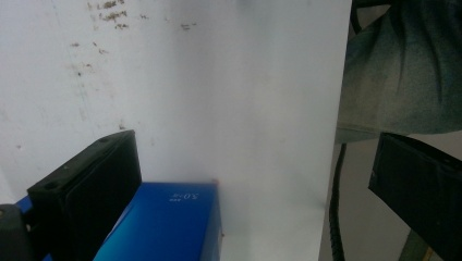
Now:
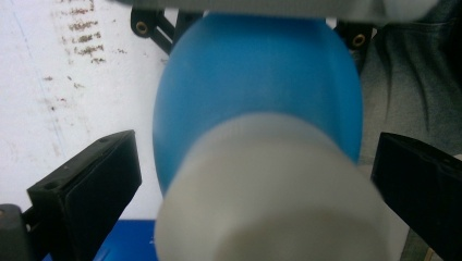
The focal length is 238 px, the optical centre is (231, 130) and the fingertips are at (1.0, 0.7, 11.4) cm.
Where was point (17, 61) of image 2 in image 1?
[47, 27]
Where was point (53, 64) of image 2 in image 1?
[80, 30]
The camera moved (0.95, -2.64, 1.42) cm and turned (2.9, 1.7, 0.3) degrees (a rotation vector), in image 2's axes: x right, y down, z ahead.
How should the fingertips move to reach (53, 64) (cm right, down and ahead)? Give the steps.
Same point in image 1: (80, 30)
Lens distortion: small
Corrected for the turn = (80, 30) rotated by (-2.9, -1.7, -0.3) degrees = (73, 43)
Parallax in y = 43 - 64 = -21 px
Pixels from centre = 43 - 130 = -87 px
Depth = (focal length × move down - pixels from centre × move ahead) / parallax = (238 × (-2.64) - (-87) × 1.42) / (-21) = (-628.32 - (-123.54)) / (-21) = -504.78 / (-21) = 24.0 cm
Right of the camera ≈ -18.1 cm
Down from the camera ≈ -6.8 cm
From the fingertips = (right, down, depth) - fingertips = (-18.1, -6.8, 24.0) - (1.0, 0.7, 11.4) = (-19.1, -7.5, 12.6) cm
Would closing now pinch that exact spot? no
